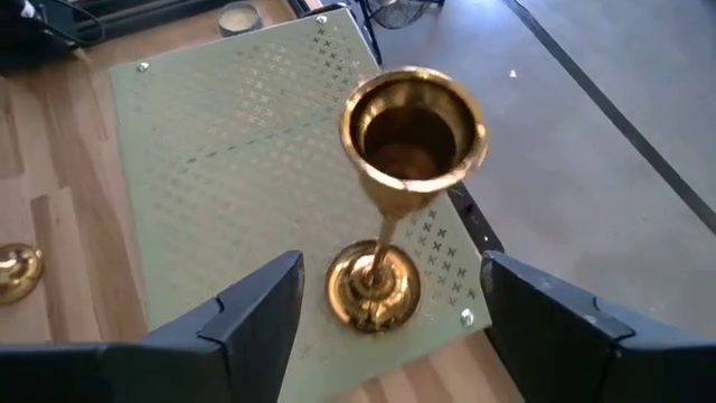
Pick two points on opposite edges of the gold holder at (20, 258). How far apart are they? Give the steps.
True size ≈ 5.9 cm
Edge pixels: (21, 244), (21, 298)
Size in pixels = 298 − 244 = 54 px
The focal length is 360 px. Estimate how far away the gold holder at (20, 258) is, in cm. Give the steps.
Distance = focal length × true size ÷ size in pixels = 360 × 5.9 ÷ 54 = 39.3 cm
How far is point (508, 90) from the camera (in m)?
1.606
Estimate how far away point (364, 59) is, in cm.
33.4
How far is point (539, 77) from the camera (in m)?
1.642
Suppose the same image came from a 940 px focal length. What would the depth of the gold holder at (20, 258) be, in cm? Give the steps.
Distance = focal length × true size ÷ size in pixels = 940 × 5.9 ÷ 54 = 102.7 cm
